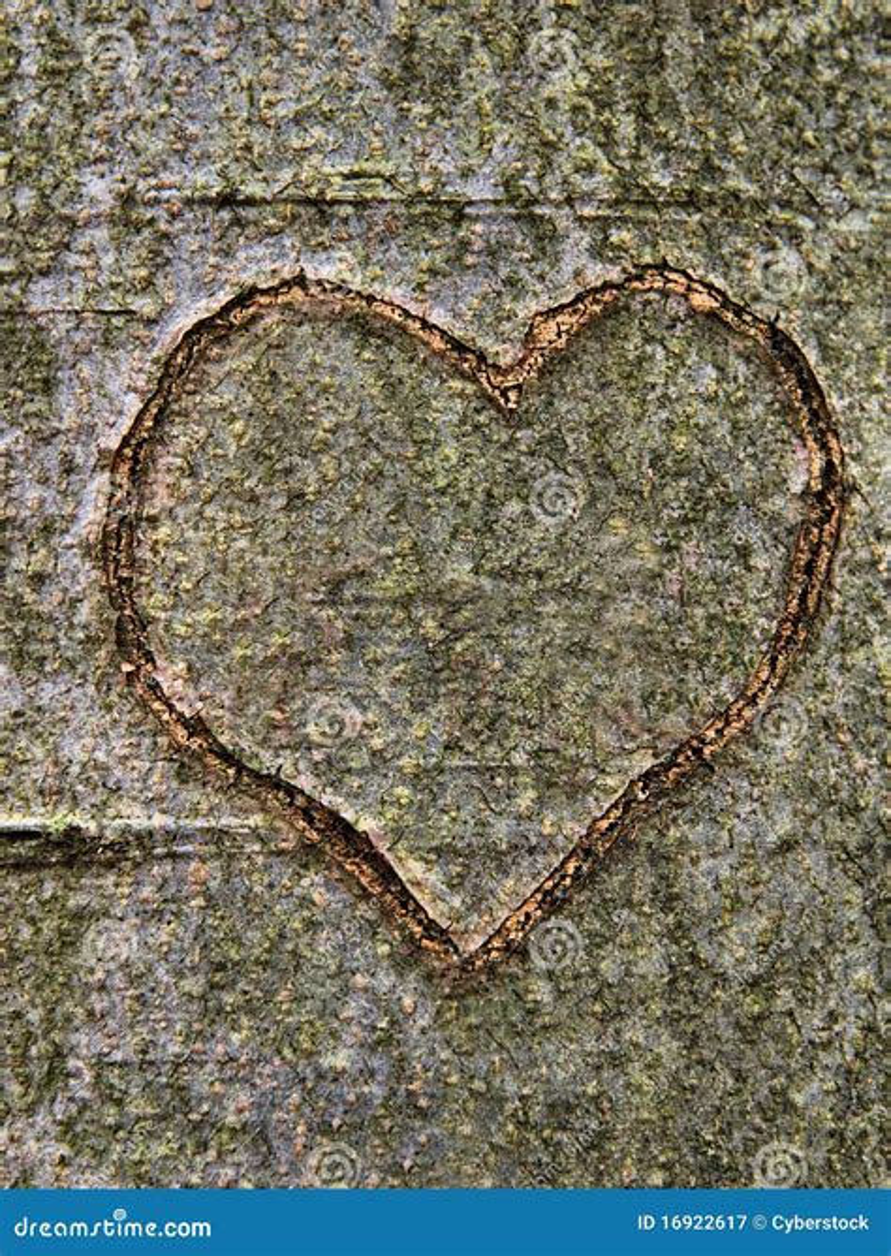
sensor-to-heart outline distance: 38.1 centimeters
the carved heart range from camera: 38.2 centimeters
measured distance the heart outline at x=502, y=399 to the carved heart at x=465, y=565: 3.5 centimeters
